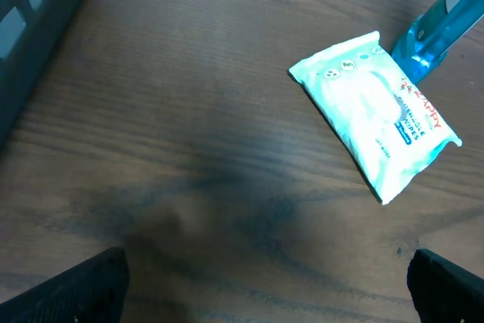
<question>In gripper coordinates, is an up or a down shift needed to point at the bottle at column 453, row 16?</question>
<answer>Up.</answer>
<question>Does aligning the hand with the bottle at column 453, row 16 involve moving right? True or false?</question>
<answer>True.</answer>
